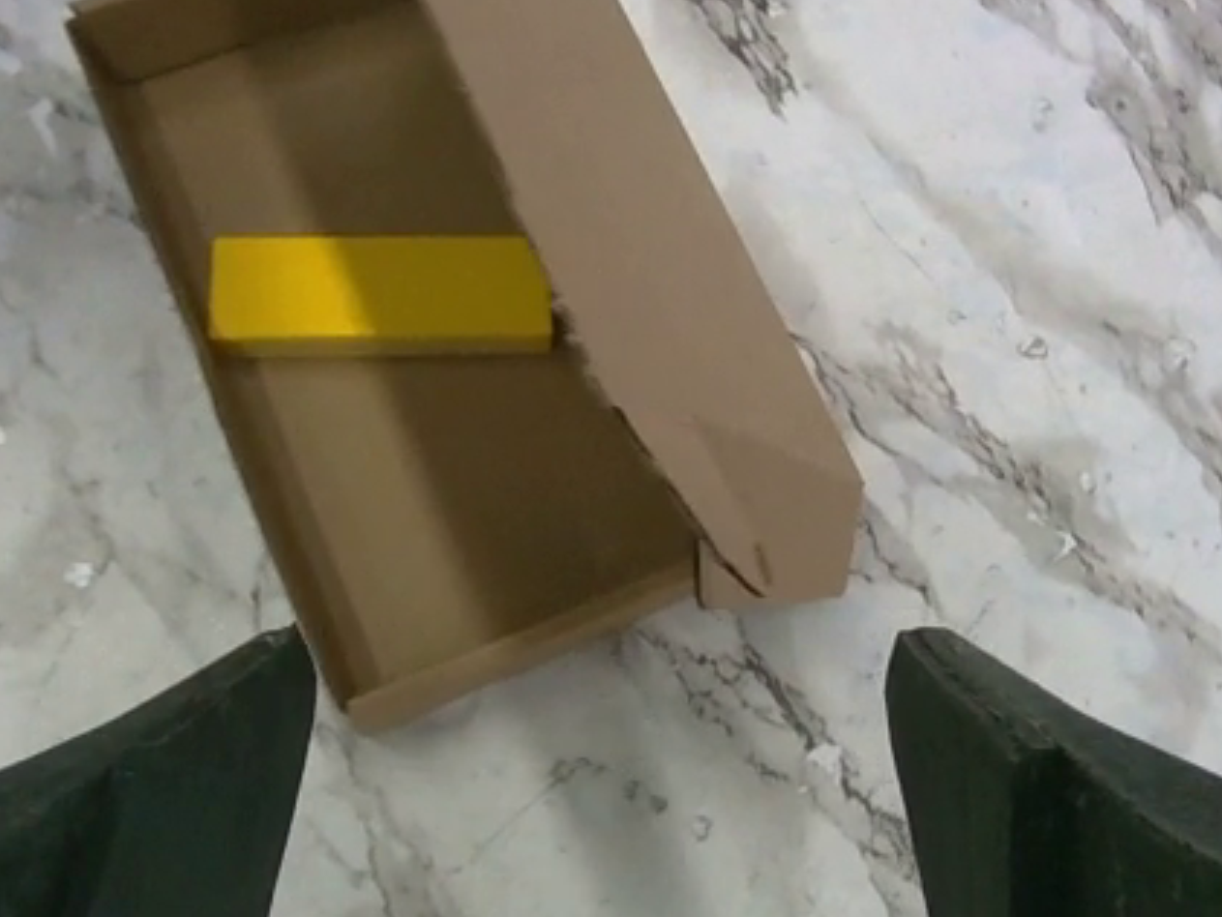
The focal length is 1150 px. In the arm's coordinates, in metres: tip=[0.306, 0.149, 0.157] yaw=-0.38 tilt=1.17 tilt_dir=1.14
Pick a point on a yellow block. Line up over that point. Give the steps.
Yellow block: at (291, 294)
Where the gripper would land: (546, 748)
Offset right in the image: about -0.067 m
Offset up in the image: about 0.112 m
Image right, in the arm's axes = (cos(yaw), sin(yaw)) = (cos(-0.38), sin(-0.38)) = (0.929, -0.371)
Image up, in the arm's axes = (-sin(yaw), cos(yaw)) = (0.371, 0.929)
Move = offset right * image right + offset up * image up = -0.067 * (0.929, -0.371) + 0.112 * (0.371, 0.929) = (-0.021, 0.129) m
Goal = tip + move = (0.306, 0.149) + (-0.021, 0.129) = (0.285, 0.278) m
Distance to move = sqrt((-0.021)^2 + 0.129^2) = 0.131 m
Already lined up (within 0.02 m)? 0.131 >= 0.02, so no
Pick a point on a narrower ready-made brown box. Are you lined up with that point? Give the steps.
Narrower ready-made brown box: at (500, 468)
Where the gripper would land: (546, 748)
Offset right in the image: about -0.013 m
Offset up in the image: about 0.072 m
Image right, in the arm's axes = (cos(yaw), sin(yaw)) = (cos(-0.38), sin(-0.38)) = (0.929, -0.371)
Image up, in the arm's axes = (-sin(yaw), cos(yaw)) = (0.371, 0.929)
Move = offset right * image right + offset up * image up = -0.013 * (0.929, -0.371) + 0.072 * (0.371, 0.929) = (0.015, 0.072) m
Goal = tip + move = (0.306, 0.149) + (0.015, 0.072) = (0.321, 0.221) m
Distance to move = sqrt(0.015^2 + 0.072^2) = 0.074 m
Lined up (within 0.02 m)? 0.074 >= 0.02, so no
